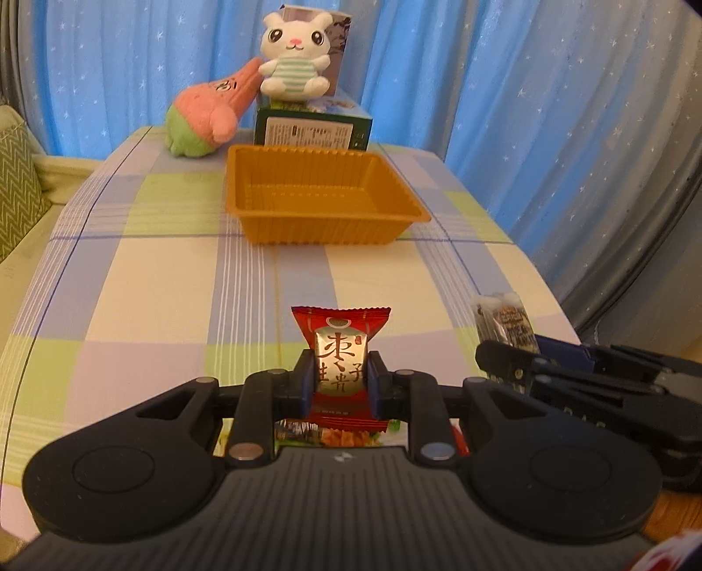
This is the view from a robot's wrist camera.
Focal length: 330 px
Seen from the camera, the red snack packet at (340, 352) lies at a depth of 14.4 centimeters.
Along the camera's viewing axis, pixel (504, 326) is 18.4 centimeters out.
Relative to the camera, pixel (413, 201) is deeper than pixel (341, 477) by 42.0 centimeters.
Seen from the camera, pixel (517, 115) lies at a depth of 76.5 centimeters.
The camera is separated from pixel (344, 200) by 55.6 centimeters.
Between pixel (562, 362) and pixel (331, 131), the one that comes first in depth is pixel (562, 362).
